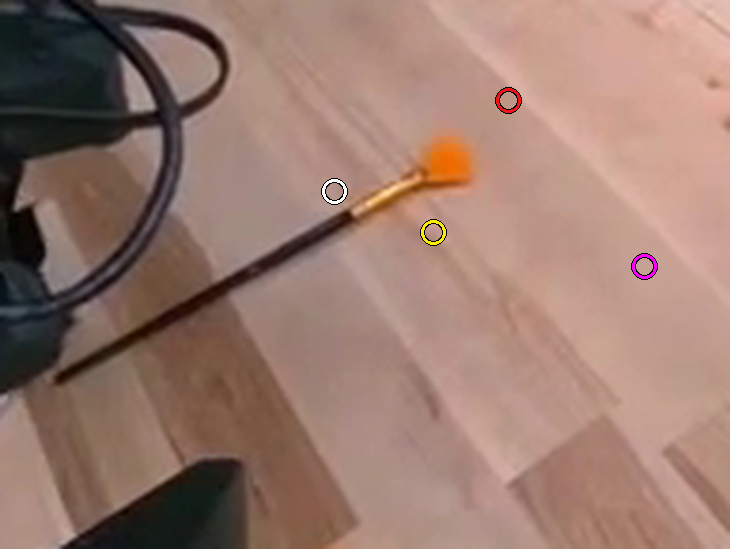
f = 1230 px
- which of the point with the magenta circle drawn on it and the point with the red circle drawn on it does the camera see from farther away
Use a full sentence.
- Between the point with the magenta circle drawn on it and the point with the red circle drawn on it, the one lying at greater depth is the point with the red circle drawn on it.
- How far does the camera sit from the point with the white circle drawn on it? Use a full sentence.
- Measured from the camera, the point with the white circle drawn on it is 18.9in away.
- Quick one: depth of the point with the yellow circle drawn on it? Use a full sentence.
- The distance from the camera to the point with the yellow circle drawn on it comes out to 17.6in.
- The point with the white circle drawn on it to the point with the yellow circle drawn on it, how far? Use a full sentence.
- Measured point to point, the point with the white circle drawn on it and the point with the yellow circle drawn on it are 2.0in apart.
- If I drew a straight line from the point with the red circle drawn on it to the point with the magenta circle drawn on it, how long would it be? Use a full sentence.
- The distance from the point with the red circle drawn on it to the point with the magenta circle drawn on it is 4.0in.
